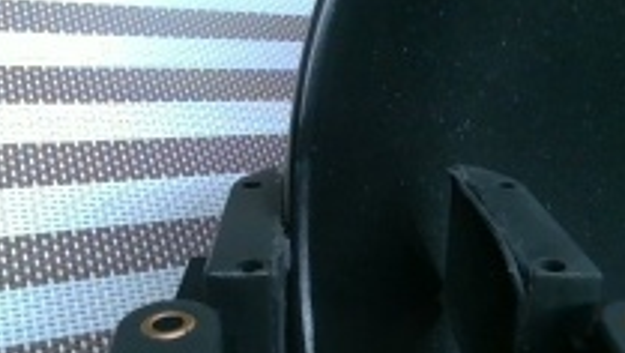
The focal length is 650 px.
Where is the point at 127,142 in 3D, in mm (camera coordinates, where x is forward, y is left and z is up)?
(149, 43, 8)

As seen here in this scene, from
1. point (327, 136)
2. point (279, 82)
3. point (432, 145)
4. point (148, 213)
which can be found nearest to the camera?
point (327, 136)

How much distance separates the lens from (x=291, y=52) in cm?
18.9

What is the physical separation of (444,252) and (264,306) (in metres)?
0.046

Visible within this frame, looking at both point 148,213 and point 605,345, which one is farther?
point 148,213

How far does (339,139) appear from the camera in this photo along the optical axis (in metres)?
0.098

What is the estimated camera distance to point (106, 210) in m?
0.137

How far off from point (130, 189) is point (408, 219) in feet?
0.217

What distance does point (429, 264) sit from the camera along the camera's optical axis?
0.107 m

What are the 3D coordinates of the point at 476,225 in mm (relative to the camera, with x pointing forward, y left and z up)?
(88, -22, -7)

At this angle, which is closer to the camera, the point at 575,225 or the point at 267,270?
the point at 267,270

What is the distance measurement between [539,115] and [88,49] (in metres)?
0.109

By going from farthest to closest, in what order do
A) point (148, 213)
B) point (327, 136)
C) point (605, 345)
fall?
point (148, 213) → point (327, 136) → point (605, 345)

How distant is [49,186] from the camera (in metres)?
0.136

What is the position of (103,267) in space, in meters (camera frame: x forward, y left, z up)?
(0.130, 0.042, -0.018)

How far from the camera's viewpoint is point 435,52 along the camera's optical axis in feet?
0.407

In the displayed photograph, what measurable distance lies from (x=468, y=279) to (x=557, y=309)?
0.73 inches

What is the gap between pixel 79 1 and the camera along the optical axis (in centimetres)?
16.9

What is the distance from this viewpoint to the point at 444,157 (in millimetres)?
121

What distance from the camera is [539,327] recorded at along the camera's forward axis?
7.4cm

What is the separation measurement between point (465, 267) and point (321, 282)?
0.021m

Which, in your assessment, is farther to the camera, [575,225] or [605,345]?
[575,225]
